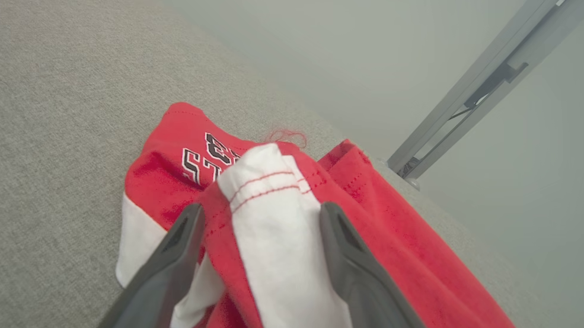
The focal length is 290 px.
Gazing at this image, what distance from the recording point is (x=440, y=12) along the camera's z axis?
1.553 ft

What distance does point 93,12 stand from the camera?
263 mm

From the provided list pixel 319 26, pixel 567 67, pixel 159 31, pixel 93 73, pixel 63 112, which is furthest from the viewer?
pixel 319 26

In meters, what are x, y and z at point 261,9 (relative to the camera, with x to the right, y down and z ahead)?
(-0.061, -0.313, 0.581)

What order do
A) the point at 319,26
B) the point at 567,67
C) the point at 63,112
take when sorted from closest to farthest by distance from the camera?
the point at 63,112
the point at 567,67
the point at 319,26

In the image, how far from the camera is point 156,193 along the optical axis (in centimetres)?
12.2

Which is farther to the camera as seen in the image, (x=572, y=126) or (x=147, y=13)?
(x=572, y=126)

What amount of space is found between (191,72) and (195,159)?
163 mm

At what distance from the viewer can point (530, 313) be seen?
9.75 inches

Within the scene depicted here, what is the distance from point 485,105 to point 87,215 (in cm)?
57.3

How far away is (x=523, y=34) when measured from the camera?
452mm

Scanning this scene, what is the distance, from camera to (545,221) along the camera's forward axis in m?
0.531

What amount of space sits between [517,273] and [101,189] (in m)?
0.359

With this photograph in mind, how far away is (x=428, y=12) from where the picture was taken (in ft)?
1.569

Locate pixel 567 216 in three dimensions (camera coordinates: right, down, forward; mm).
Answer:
(448, 86, 513)

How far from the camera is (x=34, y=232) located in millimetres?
112

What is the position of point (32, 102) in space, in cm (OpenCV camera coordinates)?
(-15.6, -3.7, 15.4)

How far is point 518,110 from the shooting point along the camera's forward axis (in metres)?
0.491

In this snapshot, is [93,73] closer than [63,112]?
No

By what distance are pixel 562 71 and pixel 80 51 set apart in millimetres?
606

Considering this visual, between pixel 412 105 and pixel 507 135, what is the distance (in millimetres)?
154

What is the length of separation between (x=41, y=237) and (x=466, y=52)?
0.572 m

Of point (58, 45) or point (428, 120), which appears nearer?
point (58, 45)
